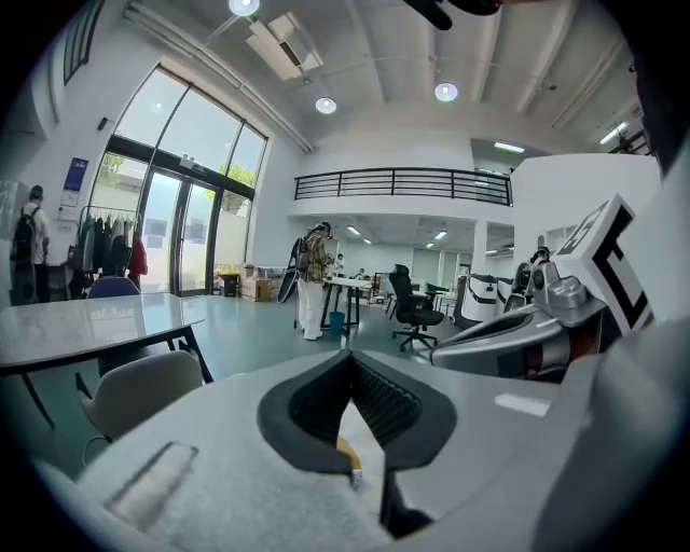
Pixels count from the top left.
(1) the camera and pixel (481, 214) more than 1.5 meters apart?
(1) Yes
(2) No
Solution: 1
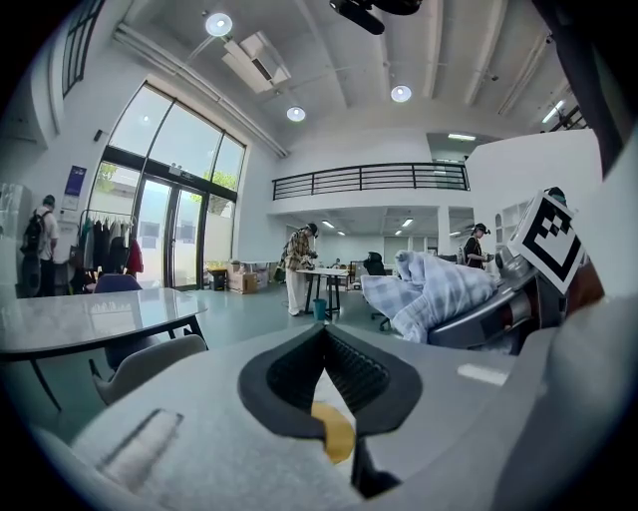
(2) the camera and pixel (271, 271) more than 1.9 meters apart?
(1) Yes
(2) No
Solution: 1
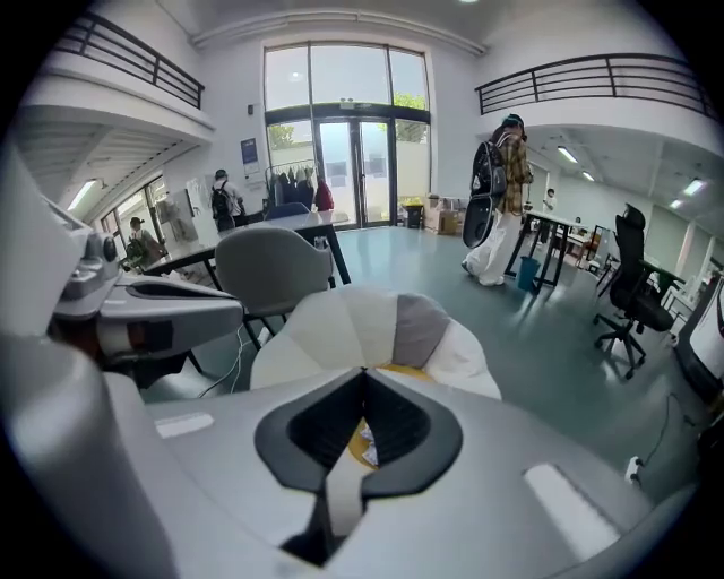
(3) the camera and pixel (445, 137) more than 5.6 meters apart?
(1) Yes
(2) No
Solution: 2
